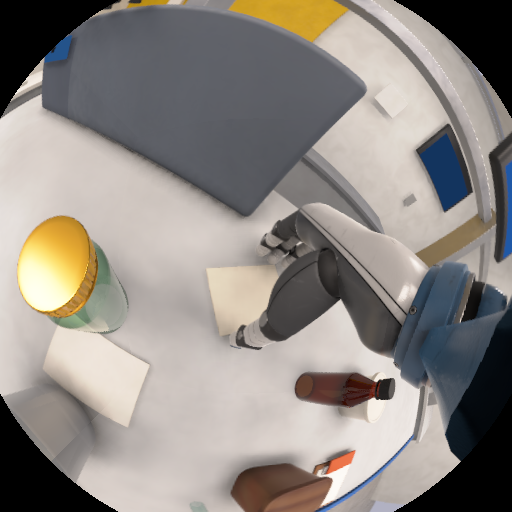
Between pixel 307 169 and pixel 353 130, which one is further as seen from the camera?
pixel 353 130

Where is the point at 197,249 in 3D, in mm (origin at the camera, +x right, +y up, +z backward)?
(-86, 9, -246)

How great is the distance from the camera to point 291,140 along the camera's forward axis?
0.616 feet

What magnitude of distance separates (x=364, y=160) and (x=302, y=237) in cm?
296.0

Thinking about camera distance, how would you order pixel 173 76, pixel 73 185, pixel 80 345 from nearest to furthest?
pixel 80 345, pixel 173 76, pixel 73 185

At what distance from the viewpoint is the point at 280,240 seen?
9.21 inches

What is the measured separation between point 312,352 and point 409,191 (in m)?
3.45

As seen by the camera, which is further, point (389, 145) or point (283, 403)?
point (389, 145)

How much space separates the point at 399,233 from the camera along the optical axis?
2.79 metres

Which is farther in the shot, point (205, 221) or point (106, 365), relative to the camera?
point (205, 221)

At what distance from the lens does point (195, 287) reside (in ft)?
0.72

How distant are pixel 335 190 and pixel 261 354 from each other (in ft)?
6.08

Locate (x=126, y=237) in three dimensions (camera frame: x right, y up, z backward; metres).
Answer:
(-0.177, 0.025, -0.193)

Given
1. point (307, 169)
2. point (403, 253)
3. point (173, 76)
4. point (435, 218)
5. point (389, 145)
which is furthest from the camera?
point (435, 218)

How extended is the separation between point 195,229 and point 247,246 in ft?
0.30

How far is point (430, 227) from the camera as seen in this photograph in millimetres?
2341

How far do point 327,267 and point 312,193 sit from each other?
74.72 inches

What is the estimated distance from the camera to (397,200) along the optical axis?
233.1cm

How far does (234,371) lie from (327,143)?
2893 millimetres

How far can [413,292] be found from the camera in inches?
2.07

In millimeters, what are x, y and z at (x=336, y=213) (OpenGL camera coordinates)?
(60, 32, -118)

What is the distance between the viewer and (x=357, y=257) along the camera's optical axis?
80 mm

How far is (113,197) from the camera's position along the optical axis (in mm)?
200
